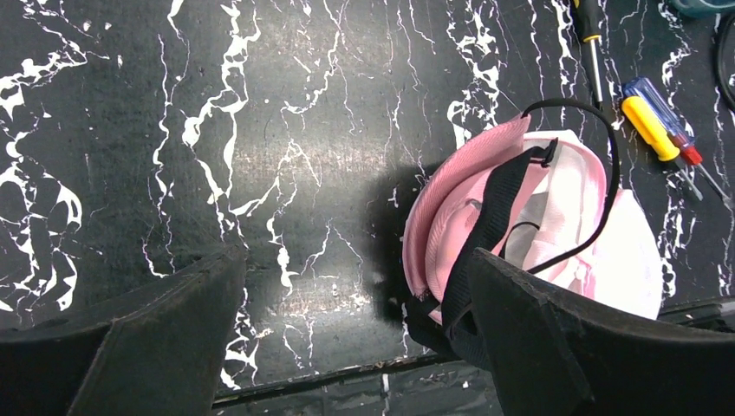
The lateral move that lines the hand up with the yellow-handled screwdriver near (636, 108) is 11 inches right.
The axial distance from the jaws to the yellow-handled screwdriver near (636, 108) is 10 inches.
